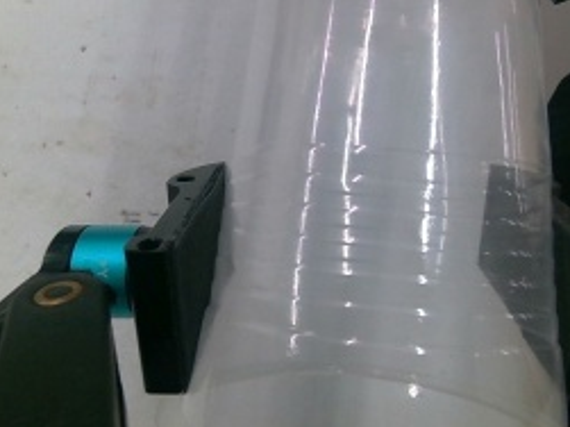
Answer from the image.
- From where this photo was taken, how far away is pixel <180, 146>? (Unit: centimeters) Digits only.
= 21.6
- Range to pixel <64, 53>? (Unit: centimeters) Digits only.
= 22.7
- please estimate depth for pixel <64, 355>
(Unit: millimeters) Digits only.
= 61
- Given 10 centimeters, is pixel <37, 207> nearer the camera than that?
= no
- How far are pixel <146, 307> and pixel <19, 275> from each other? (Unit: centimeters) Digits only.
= 15.1
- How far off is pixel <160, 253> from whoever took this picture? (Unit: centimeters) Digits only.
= 7.8
